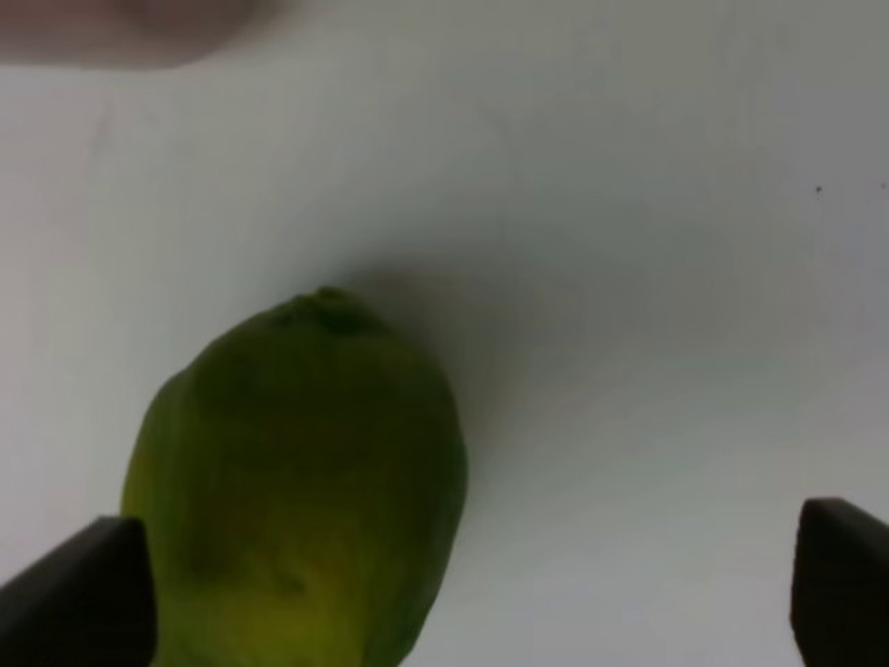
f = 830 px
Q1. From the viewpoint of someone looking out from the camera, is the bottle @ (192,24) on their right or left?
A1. left

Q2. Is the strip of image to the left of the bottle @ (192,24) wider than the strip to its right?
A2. no

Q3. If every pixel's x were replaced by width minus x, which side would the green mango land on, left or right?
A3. right

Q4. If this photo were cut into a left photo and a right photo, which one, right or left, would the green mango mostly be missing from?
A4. right

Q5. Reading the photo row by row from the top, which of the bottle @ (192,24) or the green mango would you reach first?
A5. the bottle

